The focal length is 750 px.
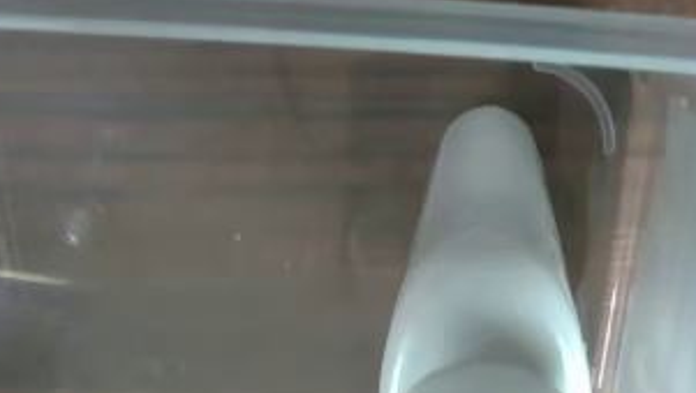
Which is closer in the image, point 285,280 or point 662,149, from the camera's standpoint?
point 662,149

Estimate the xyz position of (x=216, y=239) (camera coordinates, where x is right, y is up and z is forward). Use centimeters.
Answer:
(-3.5, -1.2, 21.2)

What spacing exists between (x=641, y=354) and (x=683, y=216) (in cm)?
4.3

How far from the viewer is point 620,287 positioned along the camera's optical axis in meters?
0.20

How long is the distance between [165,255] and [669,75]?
143mm

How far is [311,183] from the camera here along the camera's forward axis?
0.20 metres

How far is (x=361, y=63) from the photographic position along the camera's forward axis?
0.628 feet

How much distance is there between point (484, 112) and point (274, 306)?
3.19 inches

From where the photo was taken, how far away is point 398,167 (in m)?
0.20

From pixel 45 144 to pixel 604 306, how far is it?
15.8 centimetres

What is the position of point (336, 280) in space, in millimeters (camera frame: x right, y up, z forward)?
(-3, -24, 211)

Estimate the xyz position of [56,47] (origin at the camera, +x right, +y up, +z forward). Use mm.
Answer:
(-72, 37, 200)

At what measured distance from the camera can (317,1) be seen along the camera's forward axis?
189mm

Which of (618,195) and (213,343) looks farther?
(213,343)

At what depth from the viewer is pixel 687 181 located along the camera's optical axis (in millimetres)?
191

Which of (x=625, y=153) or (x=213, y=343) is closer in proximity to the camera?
(x=625, y=153)

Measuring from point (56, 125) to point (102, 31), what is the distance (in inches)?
1.14

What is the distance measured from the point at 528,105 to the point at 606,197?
3.3 centimetres

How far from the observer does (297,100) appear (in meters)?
0.20

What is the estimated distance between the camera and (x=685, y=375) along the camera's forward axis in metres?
0.21

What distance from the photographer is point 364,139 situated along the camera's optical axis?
19.8 cm
